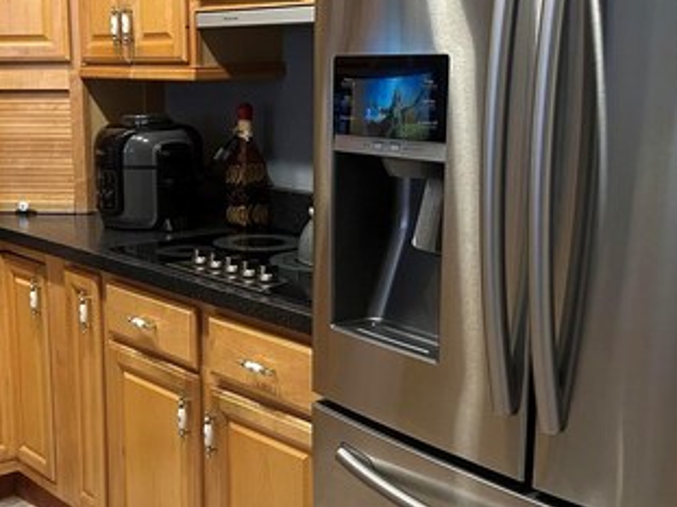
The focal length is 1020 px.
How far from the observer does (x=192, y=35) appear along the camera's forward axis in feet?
8.44

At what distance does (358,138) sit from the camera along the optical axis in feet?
4.98

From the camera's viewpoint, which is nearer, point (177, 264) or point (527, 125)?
point (527, 125)

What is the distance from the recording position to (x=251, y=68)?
271 cm

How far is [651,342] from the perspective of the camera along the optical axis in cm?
118

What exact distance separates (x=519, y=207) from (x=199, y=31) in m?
1.52

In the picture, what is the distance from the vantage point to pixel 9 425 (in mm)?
3048

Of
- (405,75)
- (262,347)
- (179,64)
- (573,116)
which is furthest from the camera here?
(179,64)

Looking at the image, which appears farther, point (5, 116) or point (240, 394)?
point (5, 116)

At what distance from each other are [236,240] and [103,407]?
1.85 ft

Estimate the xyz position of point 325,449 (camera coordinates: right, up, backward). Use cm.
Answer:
(-2, -32, -167)

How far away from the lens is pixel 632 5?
3.77ft

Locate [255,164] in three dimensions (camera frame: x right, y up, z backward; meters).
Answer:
(-0.23, 0.24, -2.78)

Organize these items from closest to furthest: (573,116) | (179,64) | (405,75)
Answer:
(573,116), (405,75), (179,64)

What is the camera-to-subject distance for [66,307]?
270 cm

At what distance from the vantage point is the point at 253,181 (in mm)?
2784

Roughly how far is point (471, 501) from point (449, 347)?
213mm

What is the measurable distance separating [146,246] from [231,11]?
0.61m

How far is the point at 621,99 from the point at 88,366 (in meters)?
1.82

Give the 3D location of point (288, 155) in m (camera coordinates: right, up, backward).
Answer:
(-0.14, 0.27, -2.85)

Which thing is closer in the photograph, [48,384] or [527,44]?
[527,44]

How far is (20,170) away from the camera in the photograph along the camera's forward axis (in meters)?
3.12

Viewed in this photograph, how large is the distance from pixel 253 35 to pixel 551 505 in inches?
68.2
